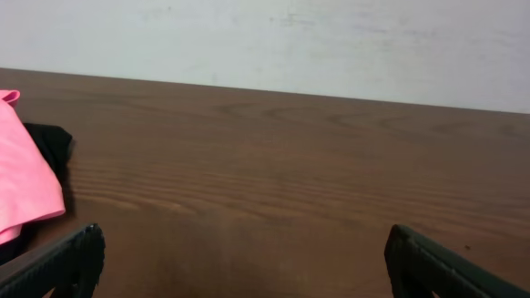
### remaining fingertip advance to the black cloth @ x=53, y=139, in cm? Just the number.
24.4

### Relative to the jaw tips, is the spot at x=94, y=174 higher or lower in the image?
higher

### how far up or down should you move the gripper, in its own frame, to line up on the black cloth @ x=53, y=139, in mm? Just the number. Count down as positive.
90

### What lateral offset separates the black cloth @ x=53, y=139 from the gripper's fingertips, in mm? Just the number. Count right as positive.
-227

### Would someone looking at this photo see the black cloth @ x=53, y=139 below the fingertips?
no

